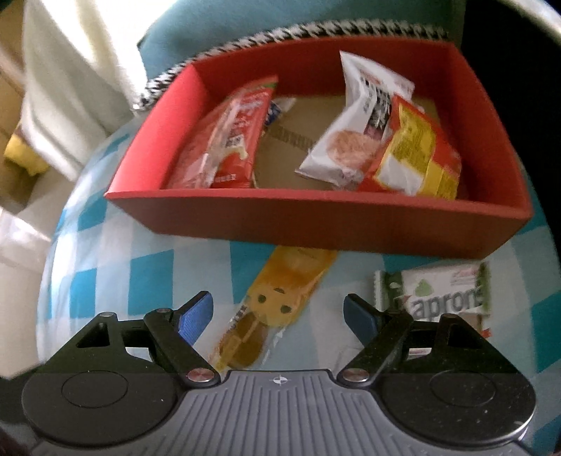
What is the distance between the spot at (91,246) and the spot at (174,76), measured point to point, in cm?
22.3 centimetres
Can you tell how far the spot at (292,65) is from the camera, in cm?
22.2 centimetres
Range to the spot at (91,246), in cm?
25.0 centimetres
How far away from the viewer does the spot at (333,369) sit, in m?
0.152 metres
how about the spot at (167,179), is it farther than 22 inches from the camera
no
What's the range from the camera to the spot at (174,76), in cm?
24.9 centimetres
